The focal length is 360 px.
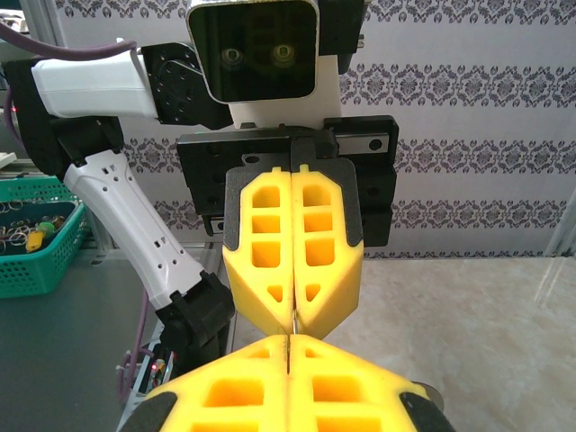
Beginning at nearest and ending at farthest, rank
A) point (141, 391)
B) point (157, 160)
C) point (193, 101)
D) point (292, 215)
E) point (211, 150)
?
point (292, 215)
point (211, 150)
point (193, 101)
point (141, 391)
point (157, 160)

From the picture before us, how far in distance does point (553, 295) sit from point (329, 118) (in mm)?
701

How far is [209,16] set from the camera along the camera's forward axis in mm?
108

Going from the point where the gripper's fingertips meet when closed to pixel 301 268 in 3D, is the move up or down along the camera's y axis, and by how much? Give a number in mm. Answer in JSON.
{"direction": "up", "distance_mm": 19}

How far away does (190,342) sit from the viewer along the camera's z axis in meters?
0.42

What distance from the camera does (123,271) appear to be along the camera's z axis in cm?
69.4

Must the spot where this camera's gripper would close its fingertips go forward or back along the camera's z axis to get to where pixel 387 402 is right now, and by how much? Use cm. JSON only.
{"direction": "back", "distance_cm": 3.3}

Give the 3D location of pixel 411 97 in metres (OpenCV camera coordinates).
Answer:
(0.225, -0.223, 0.642)

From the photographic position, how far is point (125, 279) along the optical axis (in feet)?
2.21

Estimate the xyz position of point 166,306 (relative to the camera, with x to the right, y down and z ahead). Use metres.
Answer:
(-0.144, 0.102, 0.418)

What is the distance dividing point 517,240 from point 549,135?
25.0 centimetres

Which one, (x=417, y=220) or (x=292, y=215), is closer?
(x=292, y=215)

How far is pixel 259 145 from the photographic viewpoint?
0.16 metres

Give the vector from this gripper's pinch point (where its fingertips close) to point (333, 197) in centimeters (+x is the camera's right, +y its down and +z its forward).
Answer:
(1.6, -4.4, 4.1)

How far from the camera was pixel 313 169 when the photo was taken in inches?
5.56

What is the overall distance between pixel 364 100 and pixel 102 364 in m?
0.61

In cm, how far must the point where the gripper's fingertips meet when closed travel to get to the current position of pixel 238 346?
48.2

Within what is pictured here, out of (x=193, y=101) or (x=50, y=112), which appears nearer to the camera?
(x=193, y=101)

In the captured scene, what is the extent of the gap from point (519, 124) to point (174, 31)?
25.71 inches

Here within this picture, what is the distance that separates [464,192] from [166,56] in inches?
26.72

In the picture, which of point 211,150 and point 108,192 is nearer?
point 211,150

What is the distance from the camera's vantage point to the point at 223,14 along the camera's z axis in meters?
0.11

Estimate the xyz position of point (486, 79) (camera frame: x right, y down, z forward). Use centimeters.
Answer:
(35.6, -25.2, 63.0)

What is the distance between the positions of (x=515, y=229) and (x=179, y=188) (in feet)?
2.44

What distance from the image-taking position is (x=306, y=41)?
0.12 m

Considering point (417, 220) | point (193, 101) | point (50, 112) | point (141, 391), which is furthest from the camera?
point (417, 220)

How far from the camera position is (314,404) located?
0.06 m
